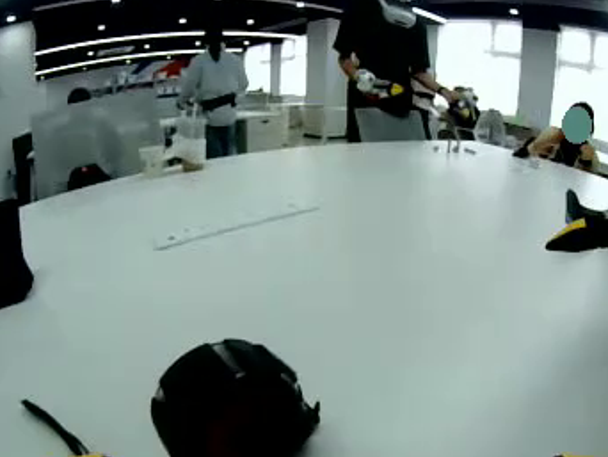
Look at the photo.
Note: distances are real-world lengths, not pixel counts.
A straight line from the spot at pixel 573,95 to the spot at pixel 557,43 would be 80 centimetres long.
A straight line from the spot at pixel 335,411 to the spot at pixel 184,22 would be 703 centimetres long.
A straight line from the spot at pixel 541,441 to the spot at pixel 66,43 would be 709 centimetres long.
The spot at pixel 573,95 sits 399 centimetres from the camera.
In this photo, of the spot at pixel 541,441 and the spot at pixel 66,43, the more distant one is the spot at pixel 66,43.
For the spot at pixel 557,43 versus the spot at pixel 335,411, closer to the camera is the spot at pixel 335,411.
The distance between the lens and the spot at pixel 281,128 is 405 centimetres.
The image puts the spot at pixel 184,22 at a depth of 573 centimetres.
